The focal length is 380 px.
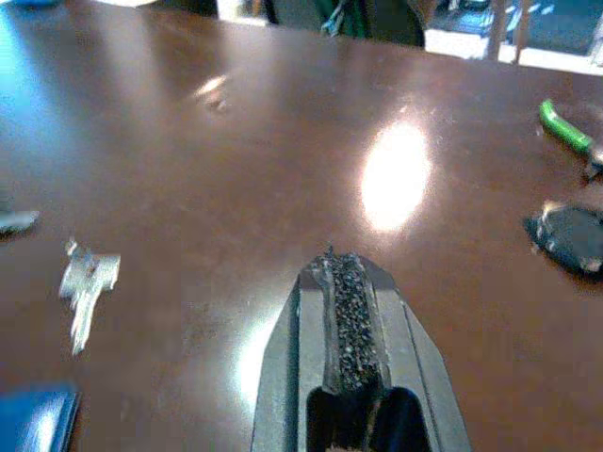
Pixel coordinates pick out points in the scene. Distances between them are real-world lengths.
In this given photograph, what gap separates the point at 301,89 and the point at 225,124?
9.2cm

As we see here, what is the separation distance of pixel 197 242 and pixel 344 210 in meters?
0.080

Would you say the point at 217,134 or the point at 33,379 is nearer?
the point at 33,379

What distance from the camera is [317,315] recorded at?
77 millimetres

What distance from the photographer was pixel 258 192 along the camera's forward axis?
223 mm

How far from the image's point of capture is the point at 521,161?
25.1 centimetres

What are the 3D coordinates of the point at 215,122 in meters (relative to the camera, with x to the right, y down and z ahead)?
(-0.066, -0.076, 0.292)

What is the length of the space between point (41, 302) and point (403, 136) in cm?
23.9

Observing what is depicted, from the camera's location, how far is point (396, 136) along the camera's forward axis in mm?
278

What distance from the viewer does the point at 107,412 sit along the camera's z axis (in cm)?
12.6

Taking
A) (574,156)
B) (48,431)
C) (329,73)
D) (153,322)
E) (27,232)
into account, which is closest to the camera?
(48,431)

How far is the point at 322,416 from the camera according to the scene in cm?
6.6

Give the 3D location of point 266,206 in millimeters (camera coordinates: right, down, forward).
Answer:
(-20, -8, 213)

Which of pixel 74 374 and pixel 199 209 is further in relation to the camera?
pixel 199 209

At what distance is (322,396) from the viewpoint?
6.5 centimetres

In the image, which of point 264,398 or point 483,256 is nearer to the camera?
point 264,398

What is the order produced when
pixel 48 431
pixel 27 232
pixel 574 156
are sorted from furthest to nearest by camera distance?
1. pixel 574 156
2. pixel 27 232
3. pixel 48 431

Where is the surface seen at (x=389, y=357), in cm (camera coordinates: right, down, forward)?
(1.6, 2.5, 7.1)

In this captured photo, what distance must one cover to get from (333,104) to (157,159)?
15.0 cm

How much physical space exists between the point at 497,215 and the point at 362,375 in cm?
17.1

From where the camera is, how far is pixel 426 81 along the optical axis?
362 millimetres

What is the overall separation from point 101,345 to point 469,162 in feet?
0.760

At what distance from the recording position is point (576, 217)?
19.9 cm
